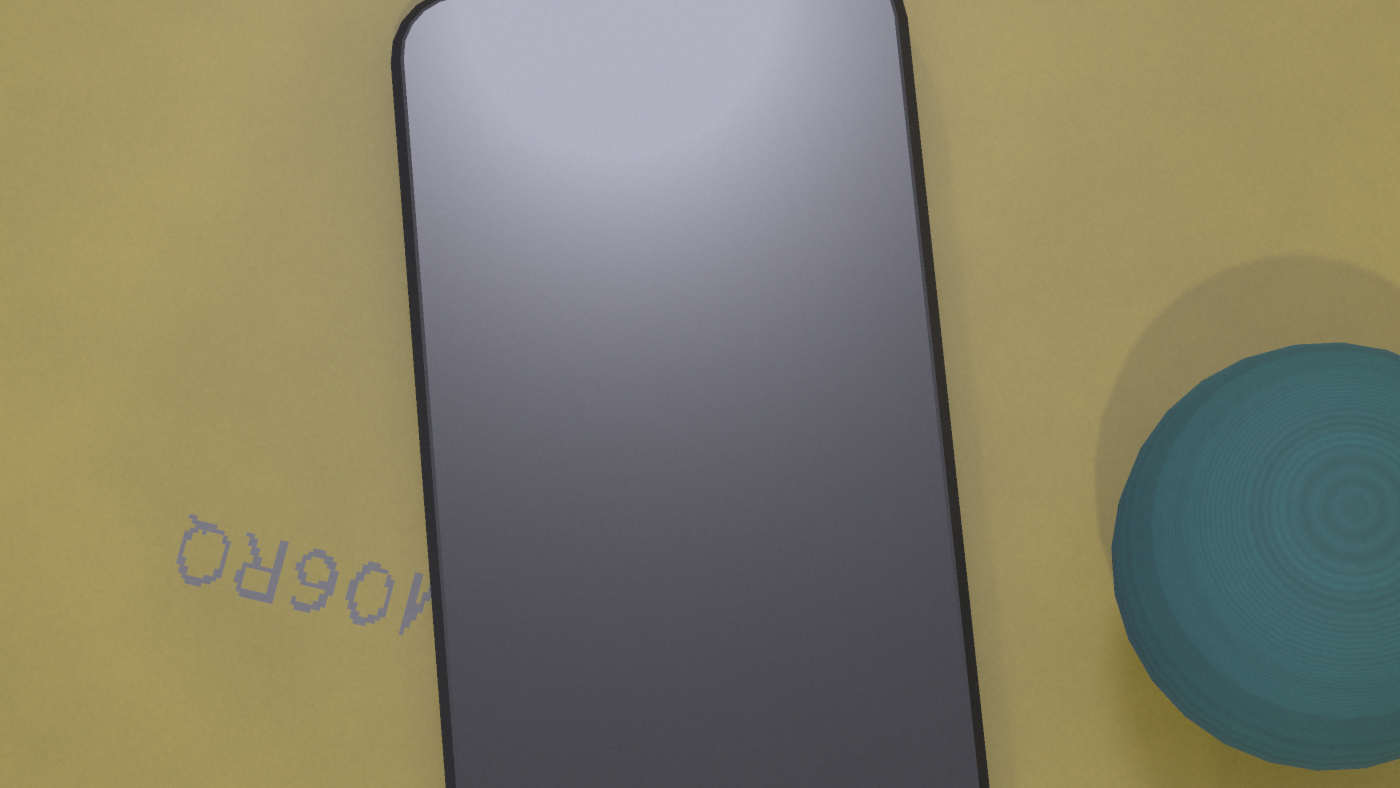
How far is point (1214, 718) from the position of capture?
1.924 feet

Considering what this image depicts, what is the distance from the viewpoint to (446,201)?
63.1 centimetres

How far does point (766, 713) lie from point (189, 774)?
0.080m

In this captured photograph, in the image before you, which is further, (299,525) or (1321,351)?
(299,525)

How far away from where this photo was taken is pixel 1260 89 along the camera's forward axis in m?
0.643

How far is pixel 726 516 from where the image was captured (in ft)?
2.032

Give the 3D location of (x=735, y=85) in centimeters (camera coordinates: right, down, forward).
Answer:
(0.5, -4.4, 63.5)

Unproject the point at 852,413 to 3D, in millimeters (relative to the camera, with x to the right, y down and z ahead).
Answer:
(21, 3, 623)

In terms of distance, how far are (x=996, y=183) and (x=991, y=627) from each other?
6.4 cm

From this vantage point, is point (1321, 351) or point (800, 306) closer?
point (1321, 351)

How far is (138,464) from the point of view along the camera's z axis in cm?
63.1

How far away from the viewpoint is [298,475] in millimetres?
630

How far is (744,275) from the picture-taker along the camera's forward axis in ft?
2.061

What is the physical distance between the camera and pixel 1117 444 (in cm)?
63.0

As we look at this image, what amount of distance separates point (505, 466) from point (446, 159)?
4.5 cm

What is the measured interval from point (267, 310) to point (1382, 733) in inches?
6.65

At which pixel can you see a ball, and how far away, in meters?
[1273, 556], 0.570 meters
